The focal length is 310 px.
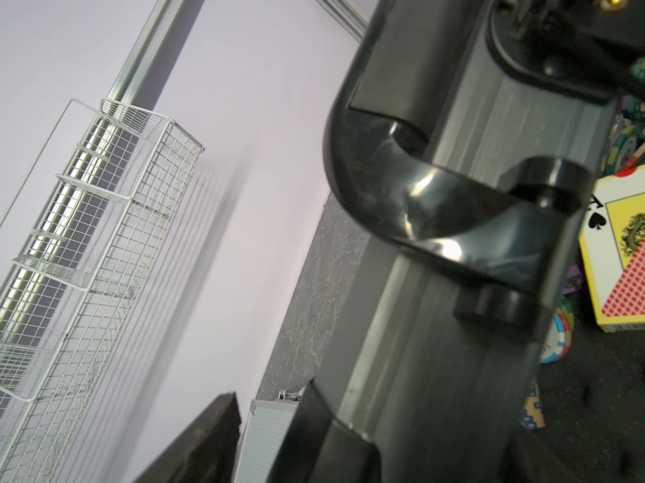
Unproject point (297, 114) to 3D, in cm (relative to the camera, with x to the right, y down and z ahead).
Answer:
(-5.1, -25.8, 66.6)

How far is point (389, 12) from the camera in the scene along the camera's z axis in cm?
7.4

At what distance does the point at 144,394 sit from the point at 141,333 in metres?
0.101

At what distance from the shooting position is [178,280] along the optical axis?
22.82 inches

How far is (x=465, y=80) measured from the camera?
0.228ft

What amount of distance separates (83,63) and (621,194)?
26.20 inches

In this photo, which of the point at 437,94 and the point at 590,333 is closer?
the point at 437,94

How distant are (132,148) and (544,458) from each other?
1.979ft

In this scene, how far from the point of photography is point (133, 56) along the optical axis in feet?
1.631

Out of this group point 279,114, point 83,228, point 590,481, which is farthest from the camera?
point 279,114

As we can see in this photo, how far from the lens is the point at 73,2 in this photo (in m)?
0.478

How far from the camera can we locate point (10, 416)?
470 millimetres

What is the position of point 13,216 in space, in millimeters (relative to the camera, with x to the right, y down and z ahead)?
(-426, -34, 461)

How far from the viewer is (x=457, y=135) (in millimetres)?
68

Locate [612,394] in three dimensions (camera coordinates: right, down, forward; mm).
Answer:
(174, 86, 171)

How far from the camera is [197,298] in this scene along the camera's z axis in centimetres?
59.3

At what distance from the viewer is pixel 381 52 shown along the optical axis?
0.072 m

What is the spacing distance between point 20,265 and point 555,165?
1.995 ft

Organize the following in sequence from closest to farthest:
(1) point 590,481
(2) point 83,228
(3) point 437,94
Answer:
(3) point 437,94 < (1) point 590,481 < (2) point 83,228

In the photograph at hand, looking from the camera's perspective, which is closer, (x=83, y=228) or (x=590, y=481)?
(x=590, y=481)

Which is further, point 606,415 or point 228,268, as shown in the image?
point 228,268

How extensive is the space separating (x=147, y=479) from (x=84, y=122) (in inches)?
22.38

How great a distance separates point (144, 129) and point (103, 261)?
255mm
